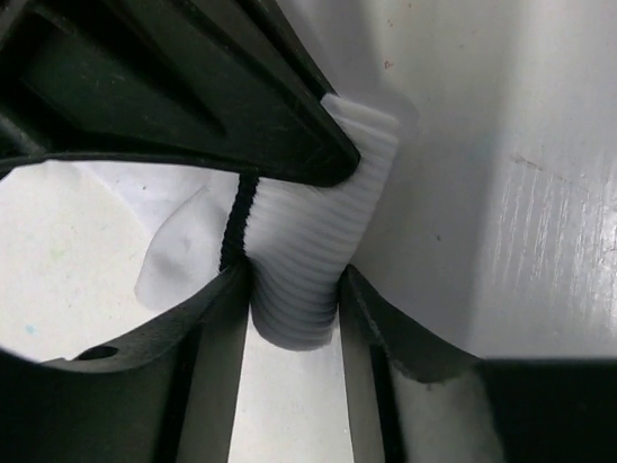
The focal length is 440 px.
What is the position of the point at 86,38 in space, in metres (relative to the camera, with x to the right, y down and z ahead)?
(-0.047, -0.041, 0.092)

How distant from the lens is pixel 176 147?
0.115 metres

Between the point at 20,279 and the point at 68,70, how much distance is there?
184 millimetres

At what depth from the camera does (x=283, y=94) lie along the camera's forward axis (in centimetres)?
10.3

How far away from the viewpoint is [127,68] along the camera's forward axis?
3.84 inches

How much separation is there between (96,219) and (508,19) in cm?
18.4

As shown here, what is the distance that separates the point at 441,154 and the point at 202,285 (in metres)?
0.108

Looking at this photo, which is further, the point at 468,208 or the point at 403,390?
the point at 468,208

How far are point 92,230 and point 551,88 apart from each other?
0.194 meters

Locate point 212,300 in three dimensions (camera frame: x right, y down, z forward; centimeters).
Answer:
(-2.3, 1.6, 10.6)

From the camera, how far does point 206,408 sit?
0.090m

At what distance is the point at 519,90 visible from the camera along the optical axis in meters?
0.120

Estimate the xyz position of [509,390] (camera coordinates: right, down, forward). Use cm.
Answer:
(1.5, 1.2, 3.2)

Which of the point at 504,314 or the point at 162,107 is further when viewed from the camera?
the point at 504,314

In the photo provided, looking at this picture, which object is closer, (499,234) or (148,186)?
(499,234)

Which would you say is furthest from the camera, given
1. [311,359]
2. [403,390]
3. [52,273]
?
[52,273]

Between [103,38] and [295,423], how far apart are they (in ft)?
0.490

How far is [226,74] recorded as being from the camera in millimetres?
99

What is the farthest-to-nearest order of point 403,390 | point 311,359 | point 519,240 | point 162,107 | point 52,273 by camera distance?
1. point 52,273
2. point 311,359
3. point 519,240
4. point 162,107
5. point 403,390

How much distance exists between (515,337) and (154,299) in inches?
5.73

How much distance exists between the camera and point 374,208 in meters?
0.140

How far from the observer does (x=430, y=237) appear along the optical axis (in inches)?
5.46

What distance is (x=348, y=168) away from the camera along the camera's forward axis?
118mm
